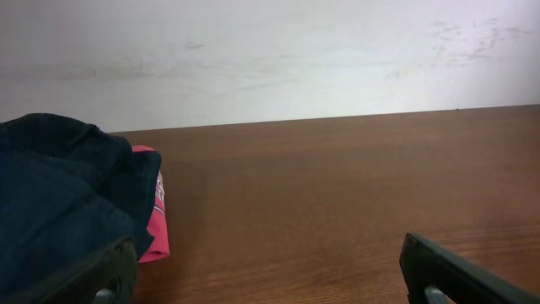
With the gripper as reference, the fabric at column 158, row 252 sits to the left.
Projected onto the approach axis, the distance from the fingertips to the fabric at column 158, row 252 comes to 5.3 inches.
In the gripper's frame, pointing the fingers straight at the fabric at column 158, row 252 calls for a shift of 4.6 inches left and 5.7 inches down.
